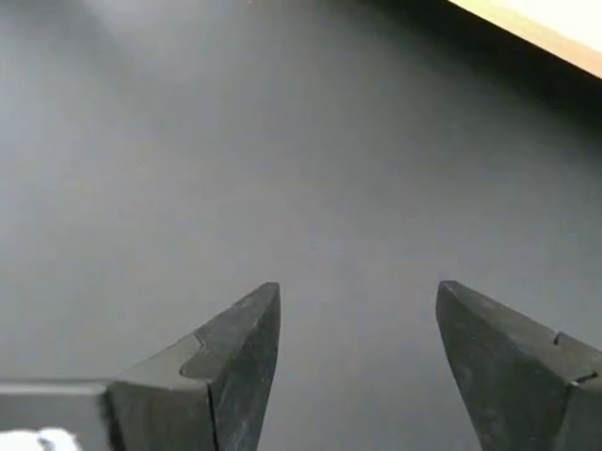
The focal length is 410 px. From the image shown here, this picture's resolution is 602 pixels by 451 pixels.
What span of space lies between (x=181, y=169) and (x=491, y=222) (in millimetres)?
176

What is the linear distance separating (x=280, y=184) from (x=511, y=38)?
15.2cm

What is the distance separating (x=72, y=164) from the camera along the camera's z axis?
10.89 inches

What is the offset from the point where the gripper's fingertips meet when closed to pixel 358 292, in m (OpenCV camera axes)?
(0.012, 0.013, 0.082)

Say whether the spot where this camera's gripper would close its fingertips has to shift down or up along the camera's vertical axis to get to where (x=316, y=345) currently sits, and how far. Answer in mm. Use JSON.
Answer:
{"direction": "down", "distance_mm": 37}

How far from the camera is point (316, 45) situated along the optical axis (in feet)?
0.841

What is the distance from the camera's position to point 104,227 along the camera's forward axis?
0.249 meters

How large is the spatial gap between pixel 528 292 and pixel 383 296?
6.2 centimetres

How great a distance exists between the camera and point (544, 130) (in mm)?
194

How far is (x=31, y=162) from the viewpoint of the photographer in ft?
0.946

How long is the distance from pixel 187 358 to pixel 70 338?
0.198 metres

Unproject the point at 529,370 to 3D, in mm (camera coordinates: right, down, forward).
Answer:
(38, 24, 64)

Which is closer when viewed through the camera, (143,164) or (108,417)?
(108,417)

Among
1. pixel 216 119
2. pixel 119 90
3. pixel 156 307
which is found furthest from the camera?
pixel 119 90

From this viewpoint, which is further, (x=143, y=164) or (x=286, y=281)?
(x=143, y=164)

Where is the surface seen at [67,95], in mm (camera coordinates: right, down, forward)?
(-173, -96, 305)

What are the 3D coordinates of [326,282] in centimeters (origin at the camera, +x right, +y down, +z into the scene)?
(1.3, 2.8, 19.7)

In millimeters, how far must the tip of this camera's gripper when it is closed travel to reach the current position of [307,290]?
92

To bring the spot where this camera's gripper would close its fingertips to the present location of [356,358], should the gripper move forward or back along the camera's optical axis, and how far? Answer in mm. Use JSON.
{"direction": "forward", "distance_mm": 71}

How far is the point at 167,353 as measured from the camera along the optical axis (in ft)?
0.220

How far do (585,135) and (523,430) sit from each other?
174 mm

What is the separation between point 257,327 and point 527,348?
48 millimetres

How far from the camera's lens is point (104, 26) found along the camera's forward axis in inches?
12.74

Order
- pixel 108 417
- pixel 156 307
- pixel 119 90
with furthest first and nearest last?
pixel 119 90 → pixel 156 307 → pixel 108 417

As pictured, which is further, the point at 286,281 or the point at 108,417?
the point at 286,281

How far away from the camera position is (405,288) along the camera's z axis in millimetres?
185

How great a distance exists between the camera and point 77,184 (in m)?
0.268
